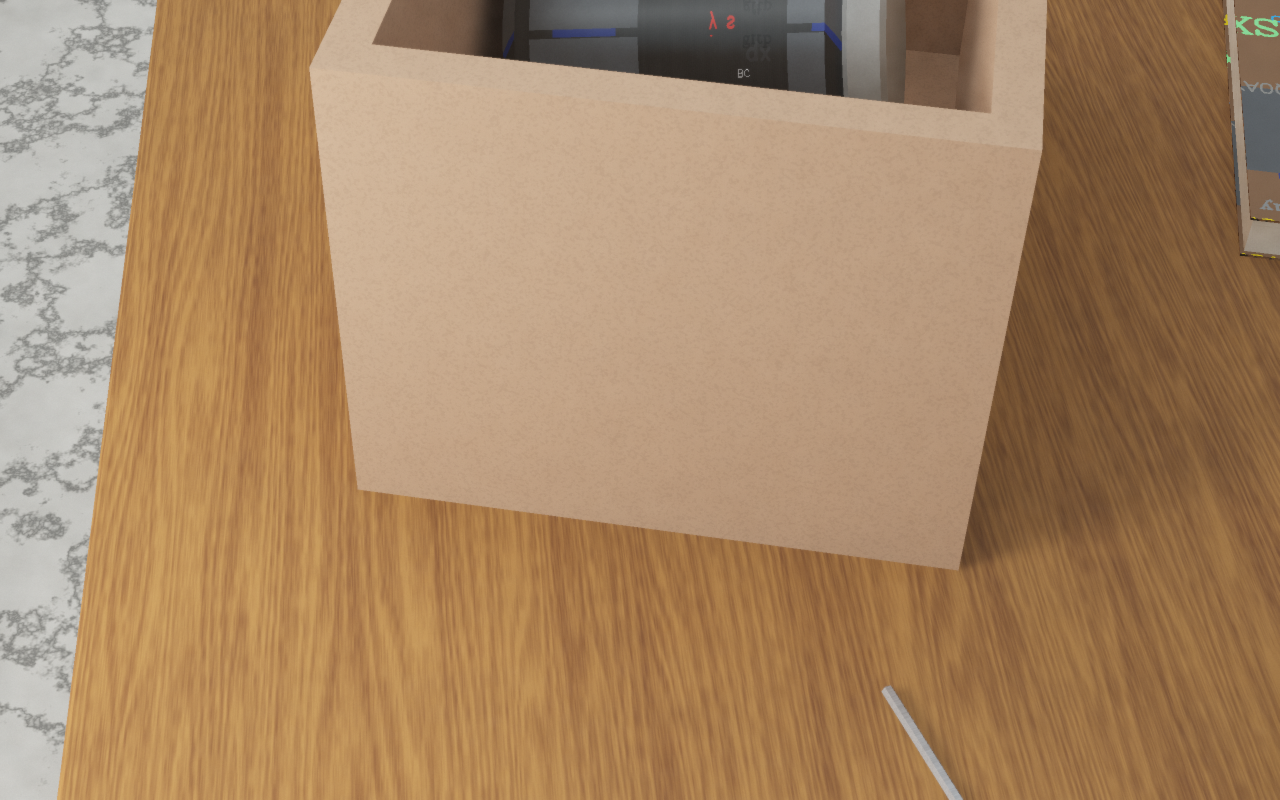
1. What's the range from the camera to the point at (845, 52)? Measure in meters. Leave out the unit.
0.674
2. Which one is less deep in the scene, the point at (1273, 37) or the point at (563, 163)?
point at (563, 163)
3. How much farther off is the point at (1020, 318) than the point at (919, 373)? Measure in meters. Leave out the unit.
0.145
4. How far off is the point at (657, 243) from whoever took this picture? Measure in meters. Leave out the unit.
0.577
